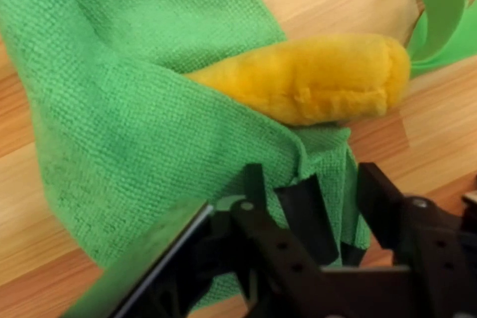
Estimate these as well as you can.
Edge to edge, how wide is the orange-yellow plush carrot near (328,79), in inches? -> 1.5 in.
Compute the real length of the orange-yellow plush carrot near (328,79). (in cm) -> 8.0 cm.
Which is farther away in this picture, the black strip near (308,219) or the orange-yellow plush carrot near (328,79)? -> The black strip.
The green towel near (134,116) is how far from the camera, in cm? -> 15.9 cm.
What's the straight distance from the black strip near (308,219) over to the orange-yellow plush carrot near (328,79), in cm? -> 7.0 cm.
